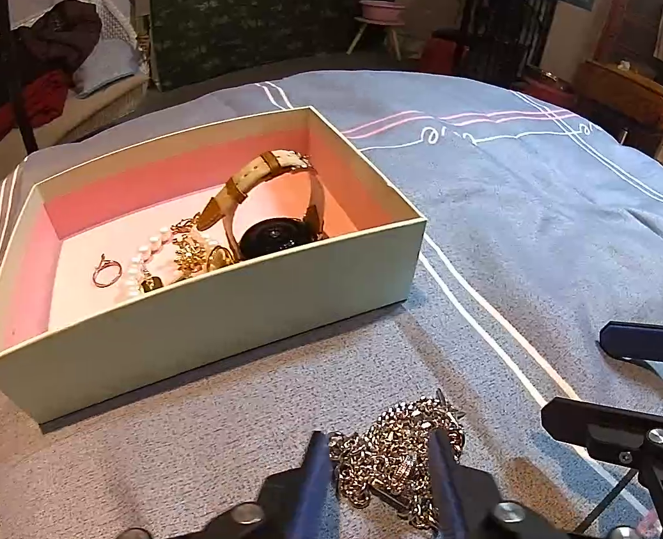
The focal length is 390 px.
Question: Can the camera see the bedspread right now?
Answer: Yes

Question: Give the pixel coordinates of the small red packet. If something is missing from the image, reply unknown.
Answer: unknown

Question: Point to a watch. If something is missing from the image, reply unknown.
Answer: (x=278, y=215)

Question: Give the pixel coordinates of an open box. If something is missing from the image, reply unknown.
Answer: (x=227, y=318)

